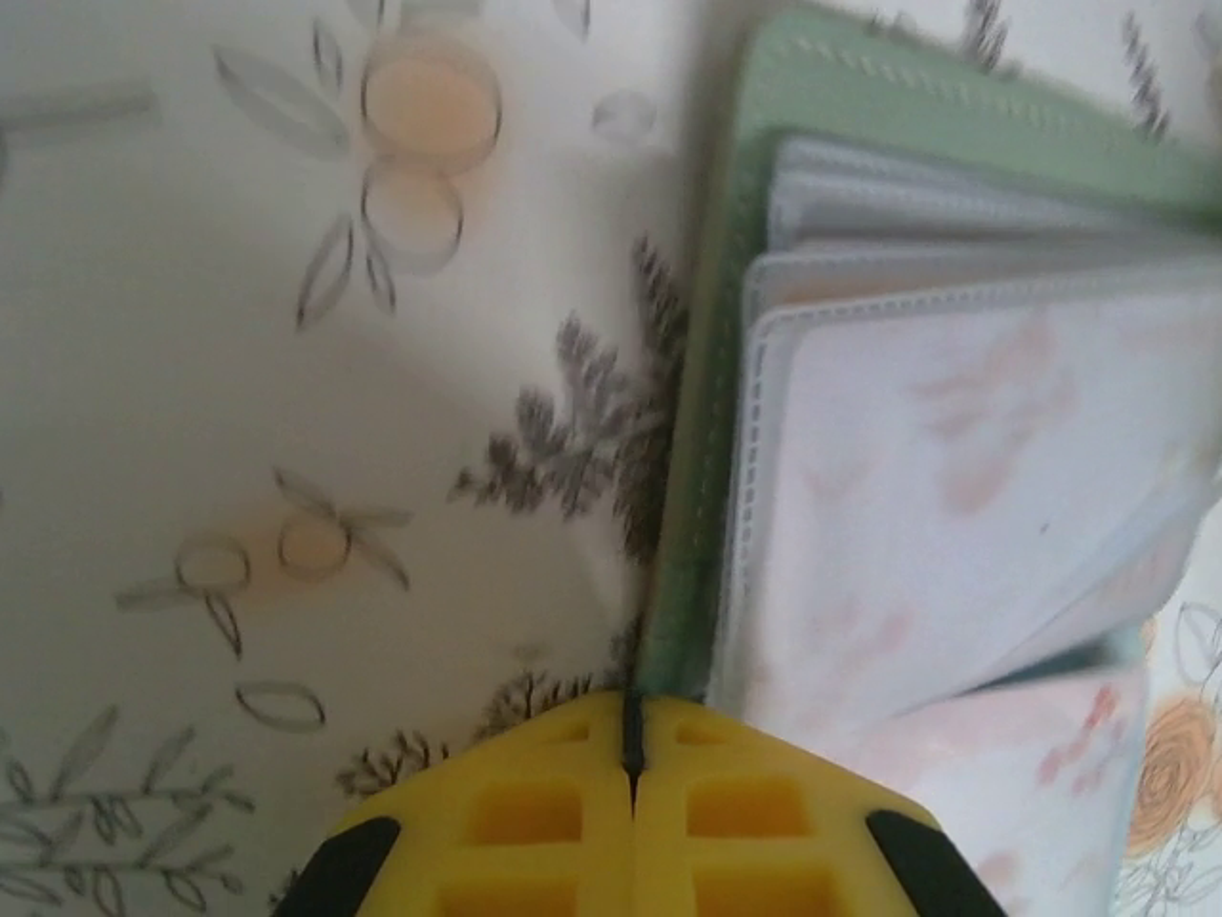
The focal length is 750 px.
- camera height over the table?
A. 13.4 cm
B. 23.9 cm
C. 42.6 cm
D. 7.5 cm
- D
